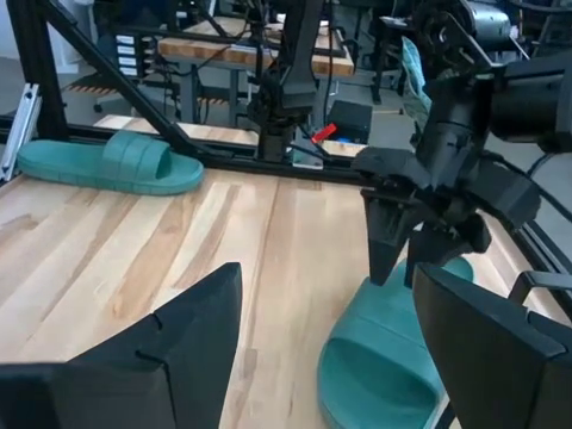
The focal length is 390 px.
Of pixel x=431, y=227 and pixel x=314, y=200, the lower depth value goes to pixel x=431, y=227.
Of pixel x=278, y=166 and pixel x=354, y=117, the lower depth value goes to pixel x=278, y=166.
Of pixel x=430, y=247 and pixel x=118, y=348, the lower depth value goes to pixel x=118, y=348.
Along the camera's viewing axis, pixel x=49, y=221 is 489 mm out.
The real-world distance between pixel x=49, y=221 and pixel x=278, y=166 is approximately 332 mm.
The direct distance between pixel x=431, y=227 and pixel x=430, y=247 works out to 20 mm.
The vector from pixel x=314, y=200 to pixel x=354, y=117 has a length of 1578 mm.
